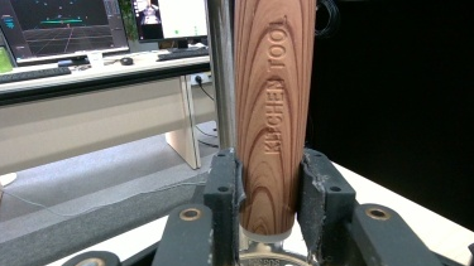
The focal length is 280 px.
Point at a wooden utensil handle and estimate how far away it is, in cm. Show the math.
Pixel: (272, 119)
Endpoints: (235, 121), (305, 121)
Apparent size = 305 - 235 = 70 px
Real size ≈ 2.3 cm
Distance from the camera = focal length * real size / apparent size = 280 * 2.3 / 70 = 9.2 cm
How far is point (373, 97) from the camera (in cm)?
108.0
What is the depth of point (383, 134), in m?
1.089
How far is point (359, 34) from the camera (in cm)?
105.3
